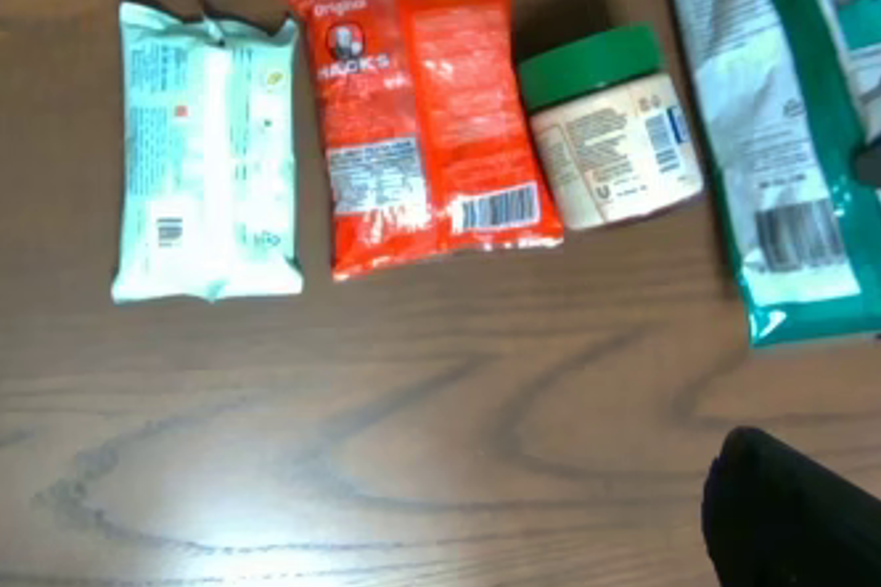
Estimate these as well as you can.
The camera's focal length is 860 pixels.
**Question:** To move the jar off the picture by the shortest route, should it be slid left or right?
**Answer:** right

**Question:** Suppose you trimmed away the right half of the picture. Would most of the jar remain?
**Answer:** no

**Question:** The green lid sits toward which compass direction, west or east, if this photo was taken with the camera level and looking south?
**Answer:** west

